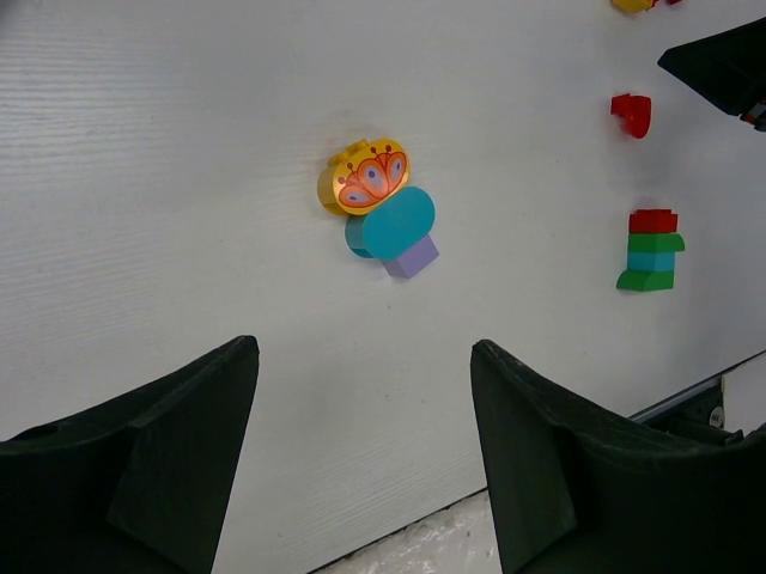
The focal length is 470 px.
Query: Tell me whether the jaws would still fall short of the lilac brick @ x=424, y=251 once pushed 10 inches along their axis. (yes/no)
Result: No
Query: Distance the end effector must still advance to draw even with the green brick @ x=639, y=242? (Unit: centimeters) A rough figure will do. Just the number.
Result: 26
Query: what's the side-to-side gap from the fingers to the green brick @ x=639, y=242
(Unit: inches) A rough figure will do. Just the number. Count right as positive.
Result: 11
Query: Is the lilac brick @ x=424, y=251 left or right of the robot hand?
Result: right
